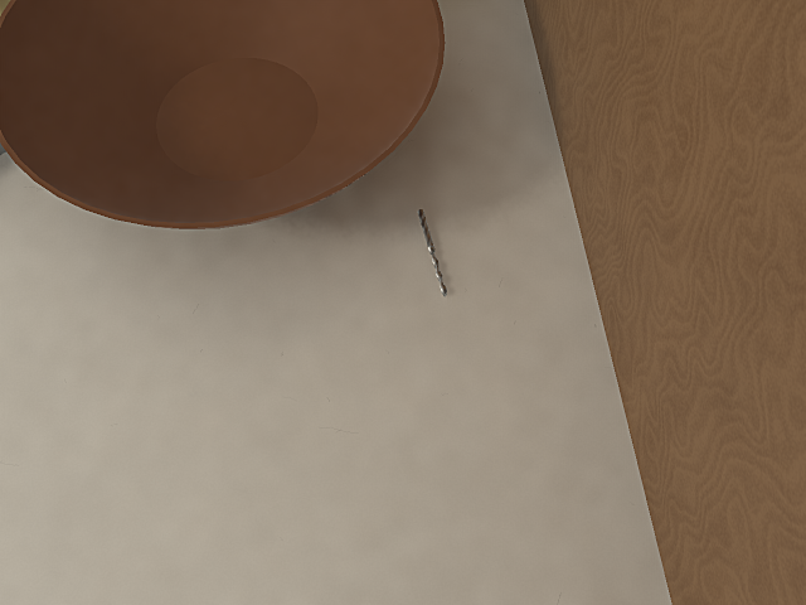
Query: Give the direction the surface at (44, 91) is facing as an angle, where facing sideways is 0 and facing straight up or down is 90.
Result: 48°
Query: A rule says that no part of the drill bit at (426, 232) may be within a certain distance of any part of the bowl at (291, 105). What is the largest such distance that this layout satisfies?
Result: 42 millimeters
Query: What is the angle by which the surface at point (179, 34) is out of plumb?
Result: 56°
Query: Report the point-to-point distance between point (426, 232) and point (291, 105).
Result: 114 millimeters
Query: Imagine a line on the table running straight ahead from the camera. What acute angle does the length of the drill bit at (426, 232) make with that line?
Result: 13°
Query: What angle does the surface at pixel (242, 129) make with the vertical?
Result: 90°
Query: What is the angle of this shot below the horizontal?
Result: 61°
